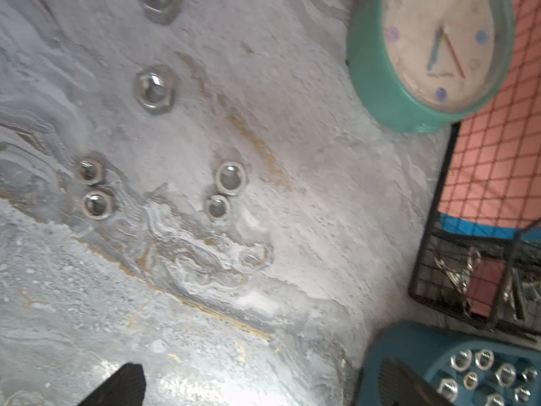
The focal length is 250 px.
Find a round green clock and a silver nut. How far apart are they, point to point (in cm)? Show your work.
Round green clock: at (430, 51), depth: about 18.6 cm
Silver nut: at (155, 81), depth: about 17.0 cm
Difference in the image plane: about 20.0 cm
Depth difference = 18.6 - 17.0 = 1.6 cm
Straight-line distance = sqrt(difference in the image plane^2 + depth difference^2) = sqrt(20.0^2 + 1.6^2) = 20.1 cm
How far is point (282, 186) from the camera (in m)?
0.20
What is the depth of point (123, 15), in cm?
17.0
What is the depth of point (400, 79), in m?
0.18
